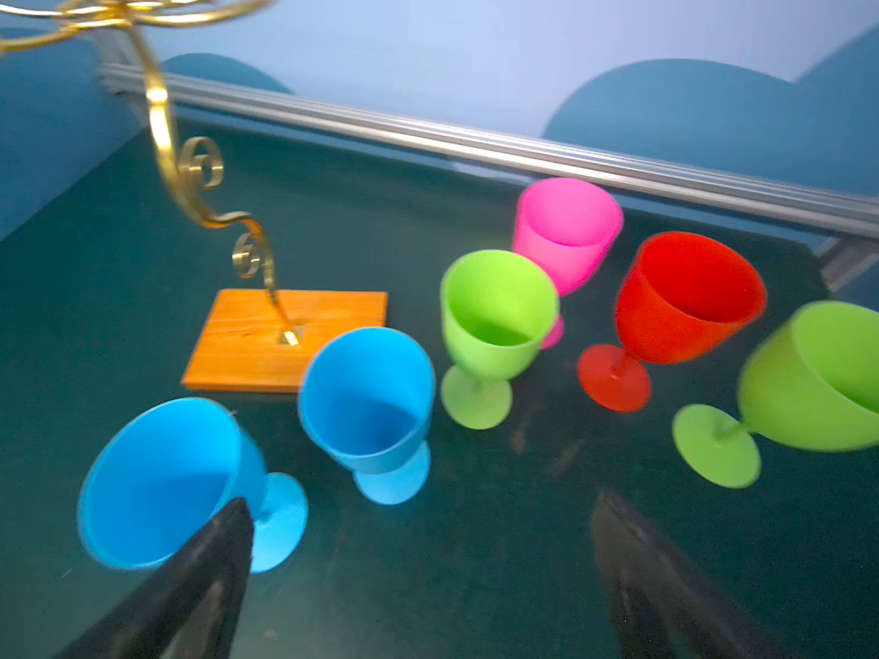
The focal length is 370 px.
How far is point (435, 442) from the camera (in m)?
0.38
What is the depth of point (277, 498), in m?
0.35
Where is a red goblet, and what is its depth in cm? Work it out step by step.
Pixel: (691, 294)
Edges: (578, 375), (736, 252)
Size in pixels = sqrt((736 - 578)^2 + (375 - 252)^2) = 200 px
True size ≈ 17.8 cm
Depth = focal length * true size / size in pixels = 370 * 17.8 / 200 = 32.9 cm
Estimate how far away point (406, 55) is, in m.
0.53
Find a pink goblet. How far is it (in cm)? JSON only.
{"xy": [571, 218], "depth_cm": 36.2}
